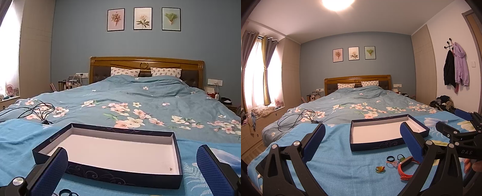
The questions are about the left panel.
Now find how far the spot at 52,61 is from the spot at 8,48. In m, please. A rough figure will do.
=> About 0.97 m
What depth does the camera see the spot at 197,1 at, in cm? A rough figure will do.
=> About 198 cm
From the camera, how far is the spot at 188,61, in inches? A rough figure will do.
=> About 85 in
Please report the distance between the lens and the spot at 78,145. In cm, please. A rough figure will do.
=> About 38 cm
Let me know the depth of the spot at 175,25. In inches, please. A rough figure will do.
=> About 85 in
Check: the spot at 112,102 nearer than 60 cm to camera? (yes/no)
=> No
